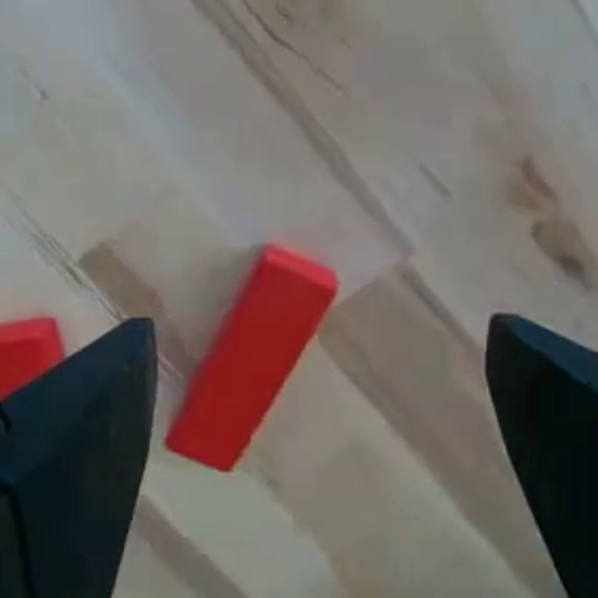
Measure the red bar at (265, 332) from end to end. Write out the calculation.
Actual size ≈ 7.9 cm
Endpoints: (194, 459), (307, 257)
Size in pixels = √((307 − 194)² + (459 − 257)²) = 231 px
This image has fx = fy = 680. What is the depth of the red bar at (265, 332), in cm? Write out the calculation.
Distance = focal length × actual size / size in pixels = 680 × 7.9 / 231 = 23.3 cm
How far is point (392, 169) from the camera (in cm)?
20.7
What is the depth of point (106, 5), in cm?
19.3
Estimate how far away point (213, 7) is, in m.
0.193
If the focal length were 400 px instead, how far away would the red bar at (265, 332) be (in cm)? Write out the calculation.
Distance = focal length × actual size / size in pixels = 400 × 7.9 / 231 = 13.7 cm
